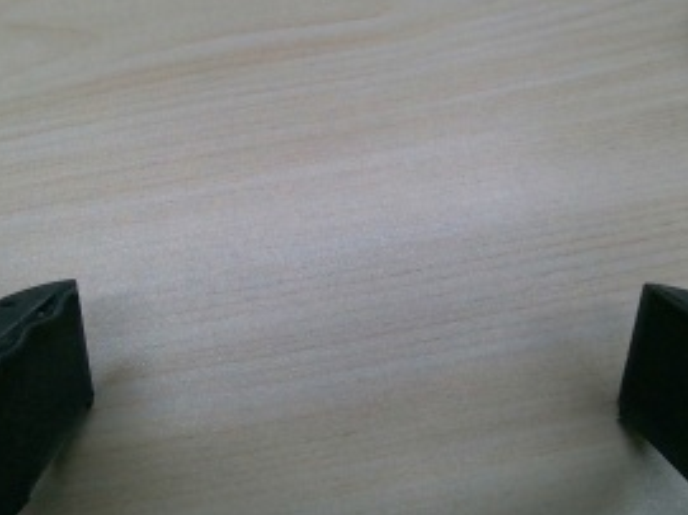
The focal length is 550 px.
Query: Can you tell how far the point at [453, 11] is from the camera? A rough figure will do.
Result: 14 cm
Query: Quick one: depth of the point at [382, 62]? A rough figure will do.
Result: 13 cm
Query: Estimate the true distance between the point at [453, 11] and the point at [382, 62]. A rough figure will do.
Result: 3 cm
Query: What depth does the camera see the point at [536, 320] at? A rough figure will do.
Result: 10 cm
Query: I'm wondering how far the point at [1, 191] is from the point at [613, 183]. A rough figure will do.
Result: 13 cm
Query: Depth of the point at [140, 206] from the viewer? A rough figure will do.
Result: 11 cm
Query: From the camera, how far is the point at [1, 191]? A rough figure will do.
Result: 11 cm
